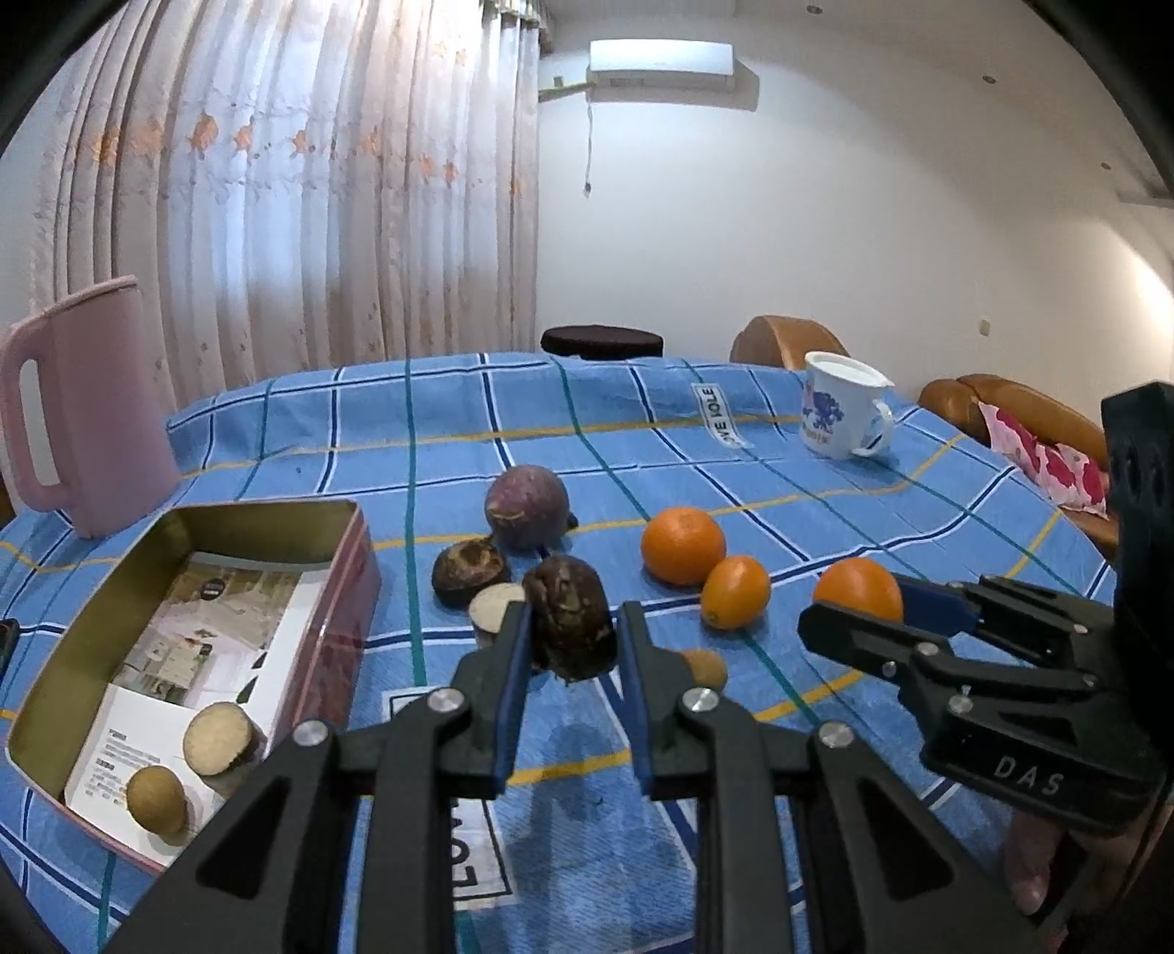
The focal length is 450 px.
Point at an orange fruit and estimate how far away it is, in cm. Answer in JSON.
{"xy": [682, 544], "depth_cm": 23.1}
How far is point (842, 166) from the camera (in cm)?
167.8
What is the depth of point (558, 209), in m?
2.20
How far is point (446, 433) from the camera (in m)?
0.40
